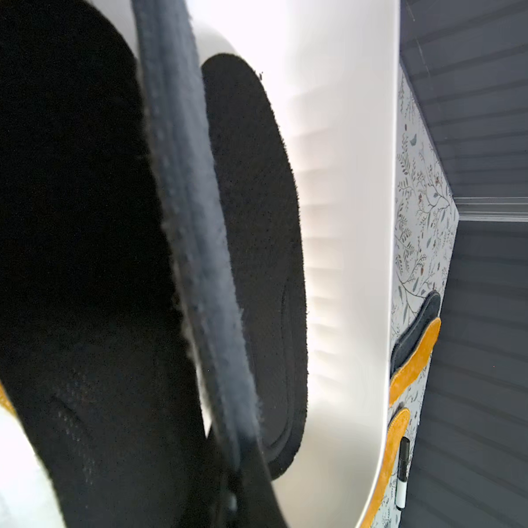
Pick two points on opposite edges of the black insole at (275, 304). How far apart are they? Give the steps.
Physical size: about 23.1 cm
Edge pixels: (235, 56), (299, 444)
Size in pixels = sqrt((299 - 235)^2 + (444 - 56)^2) = 393 px
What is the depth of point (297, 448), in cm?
21.1
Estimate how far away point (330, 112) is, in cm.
18.3
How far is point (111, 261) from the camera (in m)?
0.107
